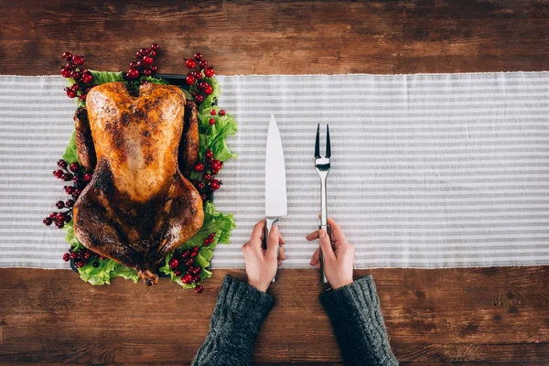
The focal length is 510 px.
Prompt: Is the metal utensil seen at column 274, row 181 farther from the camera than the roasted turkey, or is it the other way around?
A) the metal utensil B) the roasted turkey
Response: A)

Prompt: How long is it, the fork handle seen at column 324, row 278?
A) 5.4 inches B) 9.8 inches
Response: A)

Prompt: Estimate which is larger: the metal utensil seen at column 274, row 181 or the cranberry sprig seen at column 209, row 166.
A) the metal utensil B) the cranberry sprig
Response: A)

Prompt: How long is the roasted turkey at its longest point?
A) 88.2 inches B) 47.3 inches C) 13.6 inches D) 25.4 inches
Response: C)

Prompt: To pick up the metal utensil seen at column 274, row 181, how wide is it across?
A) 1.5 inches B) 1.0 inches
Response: A)

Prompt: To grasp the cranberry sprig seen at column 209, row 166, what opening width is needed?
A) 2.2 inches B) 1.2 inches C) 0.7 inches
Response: A)

